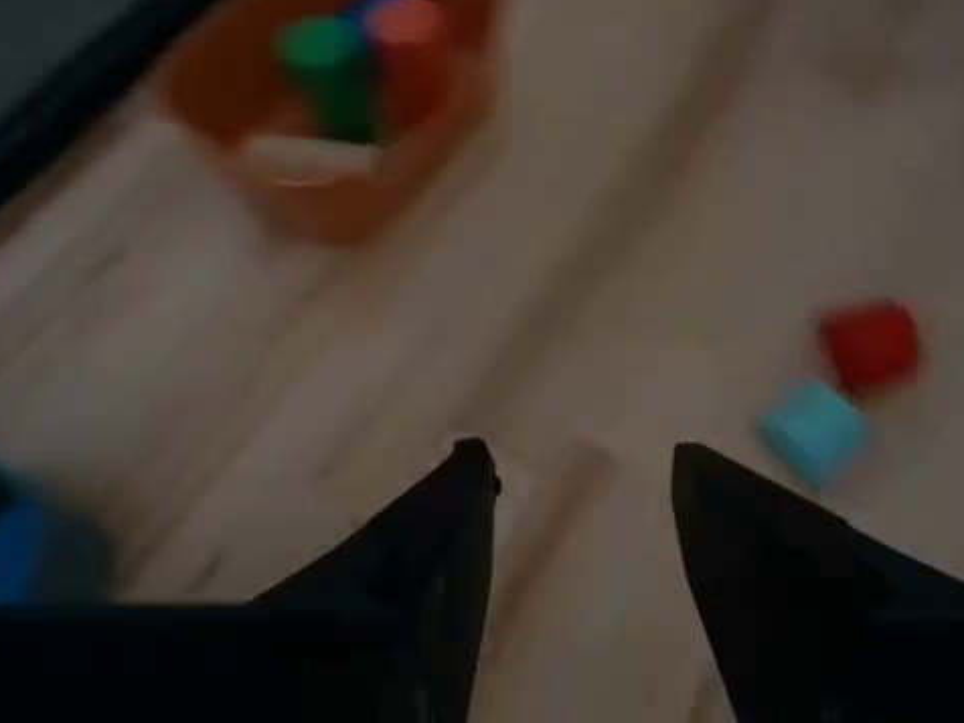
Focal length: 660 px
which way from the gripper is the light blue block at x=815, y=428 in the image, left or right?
right
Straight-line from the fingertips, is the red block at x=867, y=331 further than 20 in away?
No.
